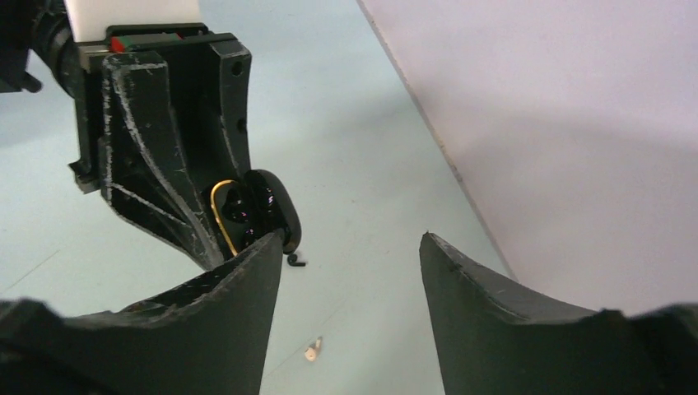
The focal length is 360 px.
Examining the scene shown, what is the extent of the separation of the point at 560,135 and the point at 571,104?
0.052 m

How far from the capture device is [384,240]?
23.97 inches

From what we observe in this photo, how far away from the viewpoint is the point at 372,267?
58.3cm

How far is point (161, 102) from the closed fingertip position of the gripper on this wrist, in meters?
0.105

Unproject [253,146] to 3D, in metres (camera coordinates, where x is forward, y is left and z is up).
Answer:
(0.544, 0.150, 0.082)

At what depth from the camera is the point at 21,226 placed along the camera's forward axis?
38.8 cm

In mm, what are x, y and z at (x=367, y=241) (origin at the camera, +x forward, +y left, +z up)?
(593, -26, -71)

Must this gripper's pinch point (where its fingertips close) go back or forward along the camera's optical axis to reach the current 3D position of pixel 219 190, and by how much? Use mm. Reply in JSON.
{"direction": "forward", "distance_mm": 40}

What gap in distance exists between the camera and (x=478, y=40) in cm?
61.4

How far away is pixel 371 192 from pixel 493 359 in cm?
55.3

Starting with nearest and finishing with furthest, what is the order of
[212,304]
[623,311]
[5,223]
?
[212,304] → [5,223] → [623,311]

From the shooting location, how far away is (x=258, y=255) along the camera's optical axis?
11.3cm

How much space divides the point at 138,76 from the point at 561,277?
29.35 inches

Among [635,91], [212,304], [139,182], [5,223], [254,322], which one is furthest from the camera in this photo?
[635,91]

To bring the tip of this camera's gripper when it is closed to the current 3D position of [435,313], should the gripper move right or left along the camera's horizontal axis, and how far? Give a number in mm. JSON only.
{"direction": "right", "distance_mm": 30}

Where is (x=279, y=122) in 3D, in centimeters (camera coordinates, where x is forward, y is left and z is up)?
(57.6, 11.8, 12.5)

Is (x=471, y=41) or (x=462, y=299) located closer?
(x=462, y=299)

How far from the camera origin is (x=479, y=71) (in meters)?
0.633

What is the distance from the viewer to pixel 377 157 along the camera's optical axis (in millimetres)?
654

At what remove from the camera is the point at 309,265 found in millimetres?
533

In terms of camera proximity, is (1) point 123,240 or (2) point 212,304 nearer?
(2) point 212,304

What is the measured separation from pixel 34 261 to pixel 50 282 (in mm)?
29

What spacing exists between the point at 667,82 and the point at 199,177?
57.6 centimetres

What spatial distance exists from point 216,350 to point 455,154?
0.717 m

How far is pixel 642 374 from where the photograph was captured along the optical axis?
41 millimetres

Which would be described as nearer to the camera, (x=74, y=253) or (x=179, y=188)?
(x=179, y=188)

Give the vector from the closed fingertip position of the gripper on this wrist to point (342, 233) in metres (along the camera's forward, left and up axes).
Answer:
(0.425, 0.014, -0.038)
